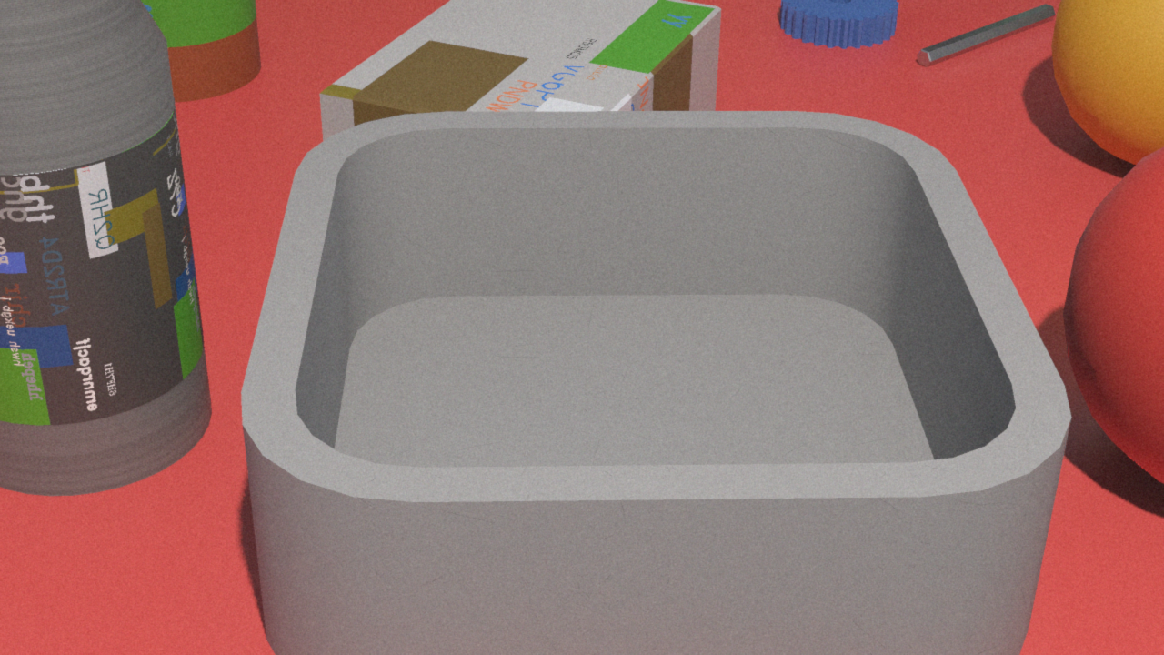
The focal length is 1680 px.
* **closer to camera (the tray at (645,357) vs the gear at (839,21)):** tray
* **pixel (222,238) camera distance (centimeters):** 37.0
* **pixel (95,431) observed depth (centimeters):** 28.5
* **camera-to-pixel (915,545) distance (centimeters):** 23.1
